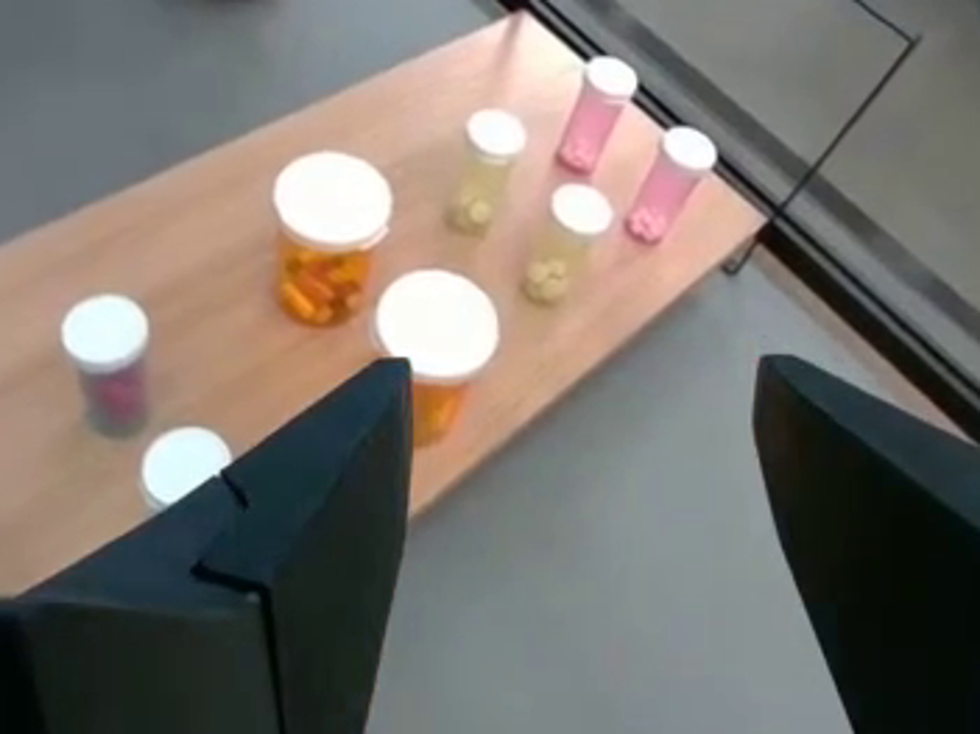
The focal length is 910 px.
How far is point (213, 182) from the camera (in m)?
0.420
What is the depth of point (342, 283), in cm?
37.5
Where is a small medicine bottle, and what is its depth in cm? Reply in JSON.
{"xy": [330, 196], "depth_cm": 35.0}
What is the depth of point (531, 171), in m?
0.474
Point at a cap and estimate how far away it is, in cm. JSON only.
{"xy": [434, 327], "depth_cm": 33.0}
